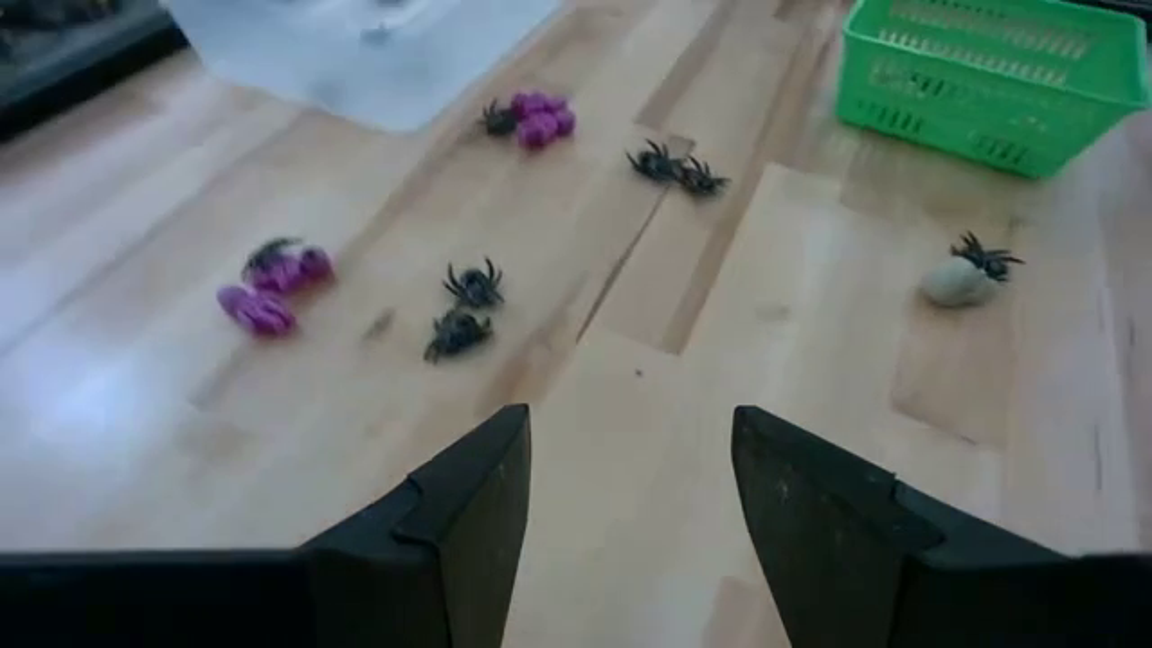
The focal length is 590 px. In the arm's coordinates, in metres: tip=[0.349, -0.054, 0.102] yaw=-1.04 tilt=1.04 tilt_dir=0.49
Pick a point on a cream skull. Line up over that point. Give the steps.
Cream skull: pixel (954, 283)
Going straight down, the gripper lands at: (592, 594)
Error right in the image ≈ 0.166 m
Error up in the image ≈ 0.130 m
Image right, in the arm's axes = (cos(yaw), sin(yaw)) = (cos(-1.04), sin(-1.04)) = (0.506, -0.862)
Image up, in the arm's axes = (-sin(yaw), cos(yaw)) = (0.862, 0.506)
Move = error right · image right + error up · image up = 0.166 · (0.506, -0.862) + 0.130 · (0.862, 0.506) = (0.196, -0.077) m
Goal = tip + move = (0.349, -0.054) + (0.196, -0.077) = (0.545, -0.131) m
Length of the move = √(0.196² + (-0.077)²) = 0.211 m
Lined up already (within 0.02 m)? 0.211 ≥ 0.02, so no
